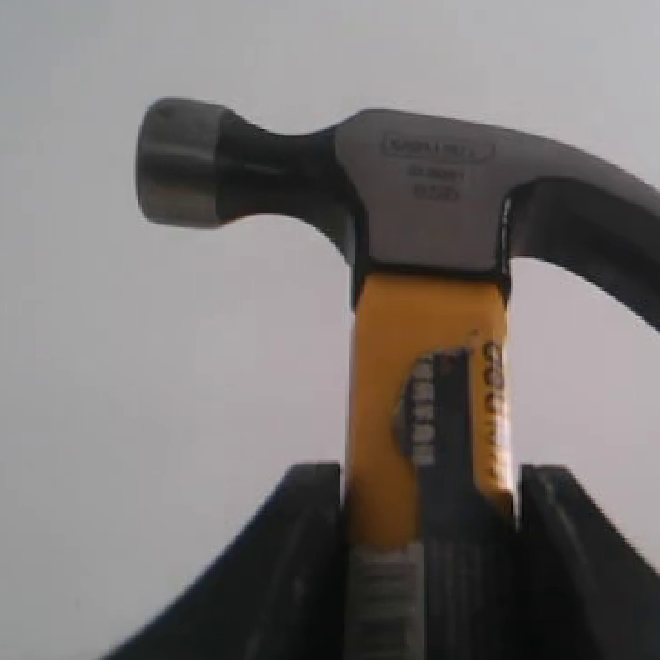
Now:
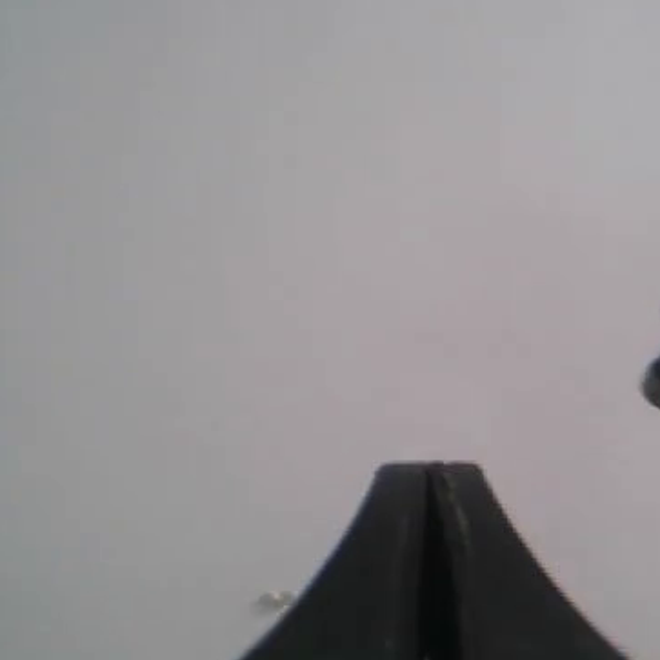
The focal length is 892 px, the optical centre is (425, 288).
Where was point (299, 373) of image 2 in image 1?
[15, 194]
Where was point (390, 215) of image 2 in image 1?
[177, 18]
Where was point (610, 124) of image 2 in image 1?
out of view
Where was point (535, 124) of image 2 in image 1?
out of view
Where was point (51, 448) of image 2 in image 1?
out of view
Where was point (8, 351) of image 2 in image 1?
out of view
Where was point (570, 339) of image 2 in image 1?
hidden
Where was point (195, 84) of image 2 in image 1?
out of view
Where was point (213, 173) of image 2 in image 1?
out of view
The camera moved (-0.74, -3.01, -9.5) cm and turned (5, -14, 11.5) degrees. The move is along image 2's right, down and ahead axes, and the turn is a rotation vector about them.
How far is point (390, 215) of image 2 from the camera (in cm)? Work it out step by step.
Match in image 1: (177, 18)
Lens distortion: small
With the camera's turn undone = (177, 18) rotated by (-5, 14, -11.5) degrees = (365, 140)
Disparity in y = 140 − 215 = -75 px
Pixels from centre = 140 − 288 = -148 px
Depth = (focal length × move down − pixels from centre × move ahead) / disparity = (892 × (-3.01) − (-148) × (-9.5)) / (-75) = (-2684.92 − 1406) / (-75) = -4090.92 / (-75) = 54.5 cm
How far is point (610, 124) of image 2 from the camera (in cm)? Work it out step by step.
Match in image 1: out of view, so can't triangulate
Depth by eye ≈ 58.4 cm
